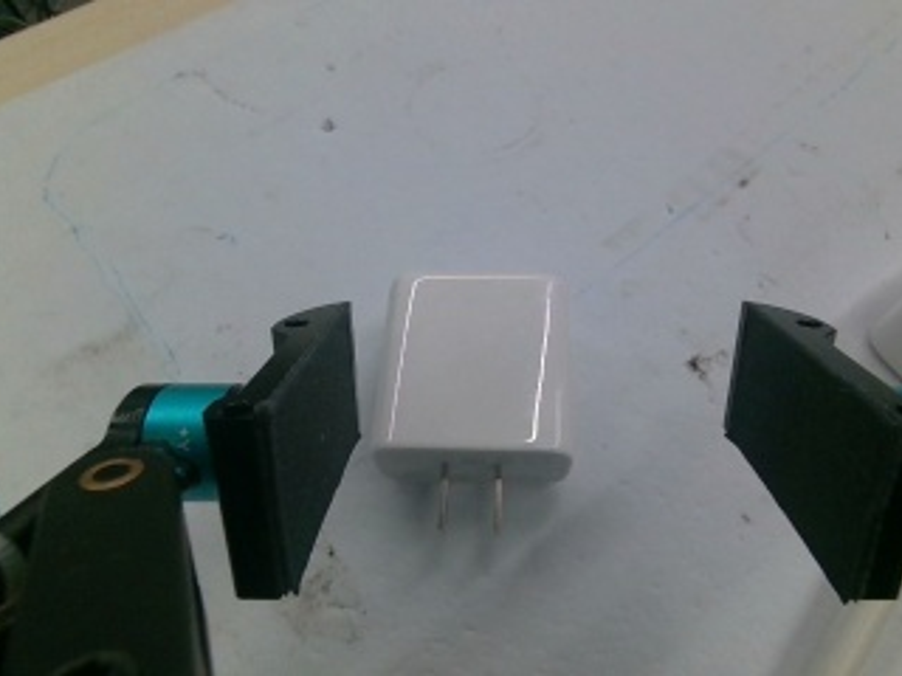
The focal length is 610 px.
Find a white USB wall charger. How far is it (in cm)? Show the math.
Position in the image: (474, 378)
Endpoints: (376, 401), (565, 401)
Size in pixels = 565 − 376 = 189 px
True size ≈ 4.4 cm
Distance from the camera = focal length × true size ÷ size in pixels = 610 × 4.4 ÷ 189 = 14.2 cm
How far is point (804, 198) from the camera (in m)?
0.208
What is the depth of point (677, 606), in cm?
14.7
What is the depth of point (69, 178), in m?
0.217
